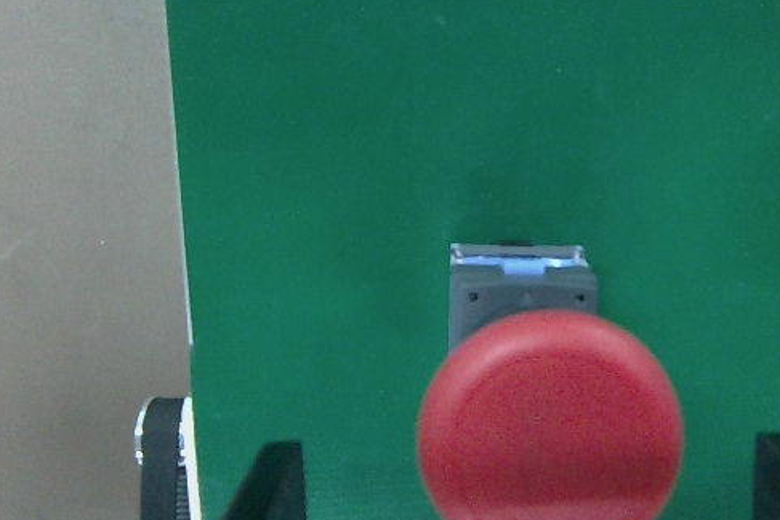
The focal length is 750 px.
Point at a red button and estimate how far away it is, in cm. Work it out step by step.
Location: (550, 440)
Endpoints: (418, 439), (681, 439)
Apparent span = 681 - 418 = 263 px
Real span ≈ 5.0 cm
Distance = focal length · real span / apparent span = 750 · 5.0 / 263 = 14.3 cm
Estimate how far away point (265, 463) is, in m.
0.135
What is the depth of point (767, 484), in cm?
13.9
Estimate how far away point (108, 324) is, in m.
0.247
